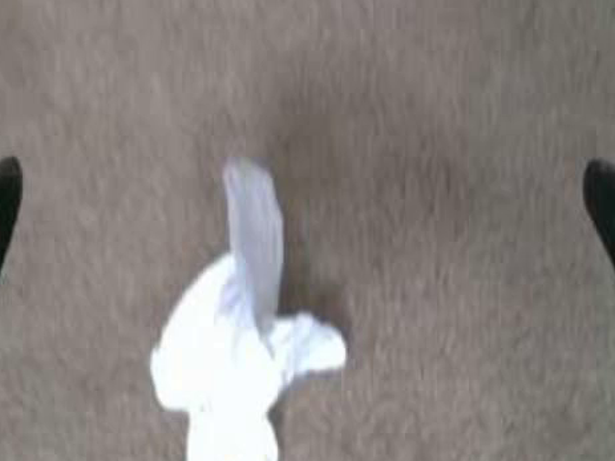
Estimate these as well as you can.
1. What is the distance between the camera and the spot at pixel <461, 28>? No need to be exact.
259 millimeters
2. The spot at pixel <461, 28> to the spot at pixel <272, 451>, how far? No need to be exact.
144 millimeters
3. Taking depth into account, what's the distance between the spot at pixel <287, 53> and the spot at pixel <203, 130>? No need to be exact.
41 millimeters
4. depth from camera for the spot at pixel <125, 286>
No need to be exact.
255 millimeters
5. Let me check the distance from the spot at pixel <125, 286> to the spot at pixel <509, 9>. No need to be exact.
174 millimeters
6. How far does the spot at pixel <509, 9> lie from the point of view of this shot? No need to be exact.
260 millimeters
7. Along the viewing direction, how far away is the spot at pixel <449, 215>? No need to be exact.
264 millimeters
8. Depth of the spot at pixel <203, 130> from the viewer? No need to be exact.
254 millimeters
